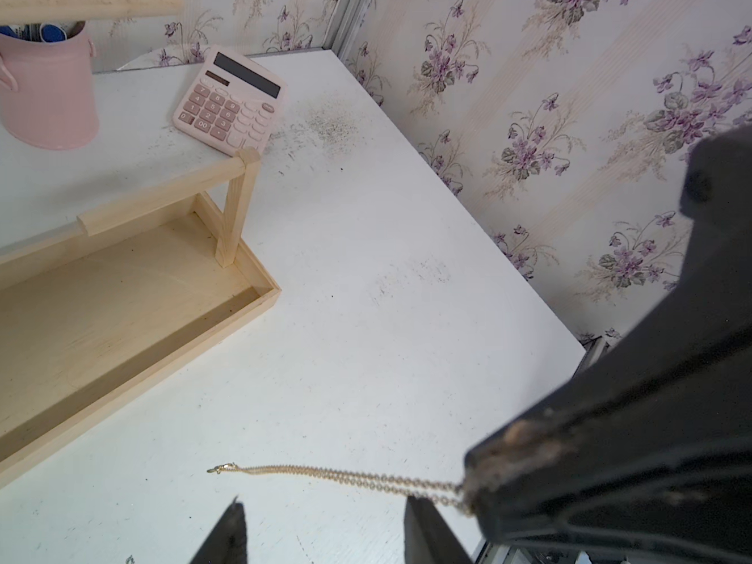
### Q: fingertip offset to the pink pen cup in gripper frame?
27.0 centimetres to the left, then 10.5 centimetres up, then 34.1 centimetres forward

